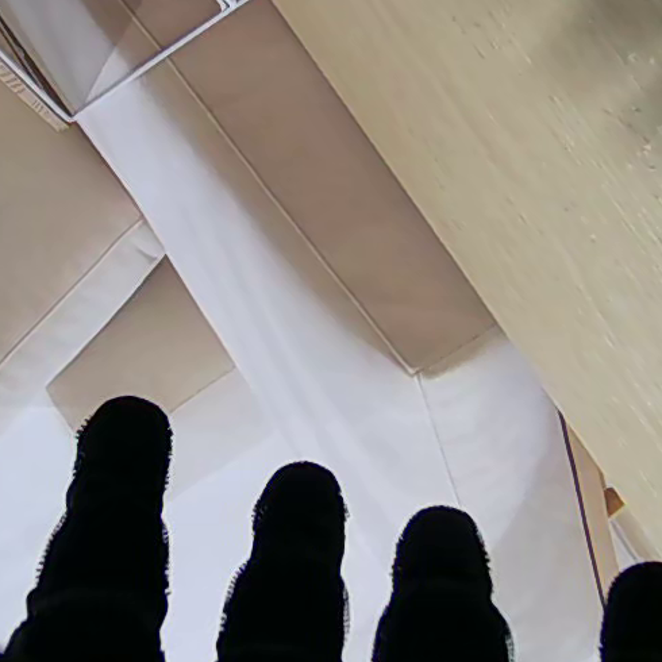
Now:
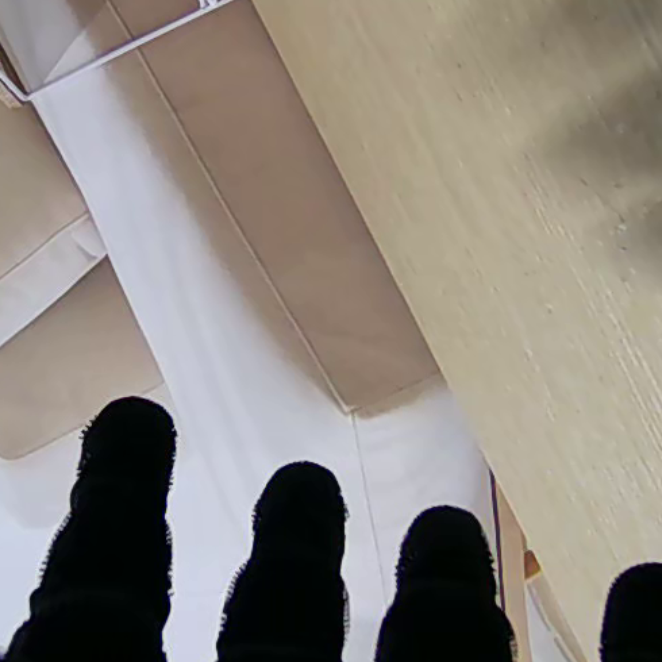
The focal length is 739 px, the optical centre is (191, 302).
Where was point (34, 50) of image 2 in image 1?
[72, 73]
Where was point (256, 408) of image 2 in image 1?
[324, 380]
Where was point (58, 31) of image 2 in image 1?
[92, 52]
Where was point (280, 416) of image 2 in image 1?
[348, 385]
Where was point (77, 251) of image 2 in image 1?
[138, 255]
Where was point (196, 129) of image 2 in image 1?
[234, 124]
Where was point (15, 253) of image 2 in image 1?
[79, 264]
